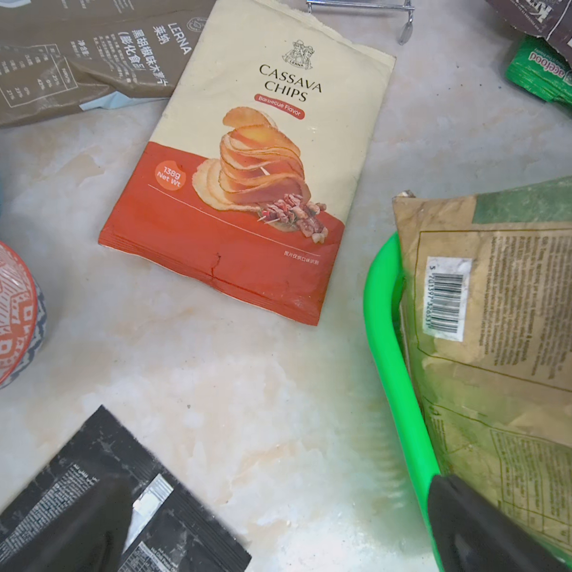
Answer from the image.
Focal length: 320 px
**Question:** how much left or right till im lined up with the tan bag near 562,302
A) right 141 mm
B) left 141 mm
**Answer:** A

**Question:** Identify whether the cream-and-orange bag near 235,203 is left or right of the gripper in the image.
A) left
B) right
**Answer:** A

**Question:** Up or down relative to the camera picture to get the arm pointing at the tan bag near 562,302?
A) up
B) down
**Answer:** A

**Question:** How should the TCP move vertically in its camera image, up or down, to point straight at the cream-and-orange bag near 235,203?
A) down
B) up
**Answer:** B

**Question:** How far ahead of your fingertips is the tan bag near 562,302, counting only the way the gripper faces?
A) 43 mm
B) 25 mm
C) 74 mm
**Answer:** C

